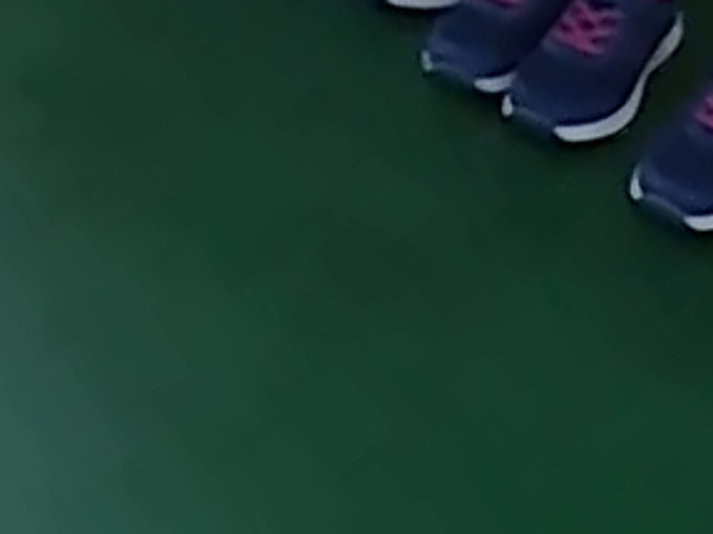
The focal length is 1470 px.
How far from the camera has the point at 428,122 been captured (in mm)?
1069

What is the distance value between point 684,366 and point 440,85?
299 mm

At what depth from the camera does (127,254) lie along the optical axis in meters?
1.046

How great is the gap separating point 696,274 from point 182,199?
37.7cm

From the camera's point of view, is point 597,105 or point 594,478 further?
point 597,105

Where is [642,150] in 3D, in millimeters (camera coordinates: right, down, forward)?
(191, -79, 972)

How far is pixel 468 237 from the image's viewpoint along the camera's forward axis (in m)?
1.000

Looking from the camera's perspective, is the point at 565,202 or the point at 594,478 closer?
the point at 594,478

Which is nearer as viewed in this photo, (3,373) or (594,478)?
(594,478)

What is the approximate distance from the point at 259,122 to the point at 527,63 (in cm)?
21.0

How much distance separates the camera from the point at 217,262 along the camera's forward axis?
1.040 meters

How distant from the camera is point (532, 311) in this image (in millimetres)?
928

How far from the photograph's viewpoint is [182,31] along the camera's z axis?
3.797ft

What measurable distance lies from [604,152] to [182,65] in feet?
1.105

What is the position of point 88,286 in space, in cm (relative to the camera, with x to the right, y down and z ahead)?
(-17.8, 1.4, 102.3)

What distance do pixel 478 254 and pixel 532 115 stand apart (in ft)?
0.351

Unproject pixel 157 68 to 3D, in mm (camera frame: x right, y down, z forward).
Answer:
(-146, -148, 1144)

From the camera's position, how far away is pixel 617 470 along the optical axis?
846mm

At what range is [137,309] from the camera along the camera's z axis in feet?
3.296

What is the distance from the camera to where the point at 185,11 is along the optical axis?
1.163 metres

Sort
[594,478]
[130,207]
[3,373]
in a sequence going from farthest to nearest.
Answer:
[130,207]
[3,373]
[594,478]

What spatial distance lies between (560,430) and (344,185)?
0.280 metres

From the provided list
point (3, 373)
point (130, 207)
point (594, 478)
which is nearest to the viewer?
point (594, 478)
